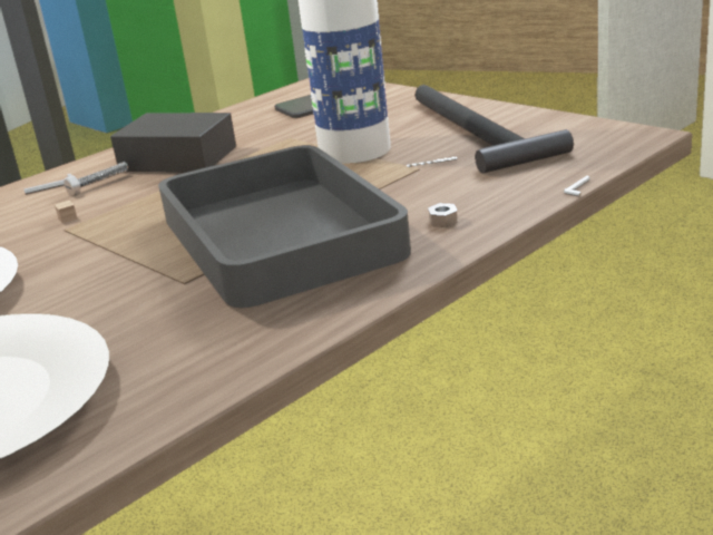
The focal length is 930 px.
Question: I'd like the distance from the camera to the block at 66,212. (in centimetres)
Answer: Approx. 102.8 cm

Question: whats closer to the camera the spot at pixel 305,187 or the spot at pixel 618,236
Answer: The spot at pixel 305,187

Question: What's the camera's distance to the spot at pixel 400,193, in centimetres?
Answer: Approx. 100.2 cm

